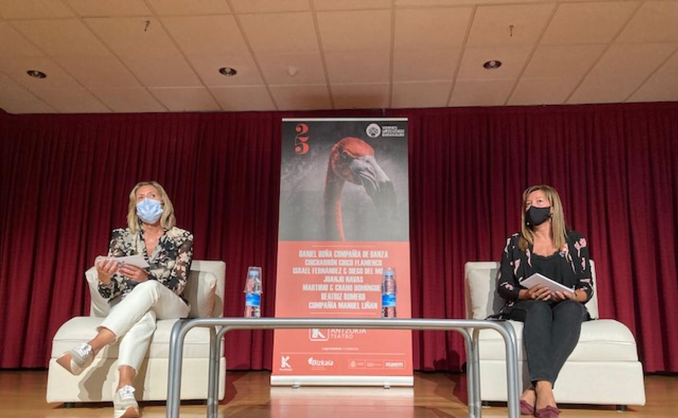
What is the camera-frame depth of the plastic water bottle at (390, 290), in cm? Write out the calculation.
Edges: (389, 268), (389, 318)
True size across the line of sight ≈ 23.6 cm
Apparent size = 318 - 268 = 50 px
Focal length ≈ 550 px
Depth = focal length · true size / apparent size = 550 · 23.6 / 50 = 259.6 cm
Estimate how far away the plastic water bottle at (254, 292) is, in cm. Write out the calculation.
Edges: (253, 266), (252, 317)
True size across the line of sight ≈ 21.6 cm
Apparent size = √((253 - 252)² + (317 - 266)²) = 51 px
Depth = focal length · true size / apparent size = 550 · 21.6 / 51 = 232.9 cm
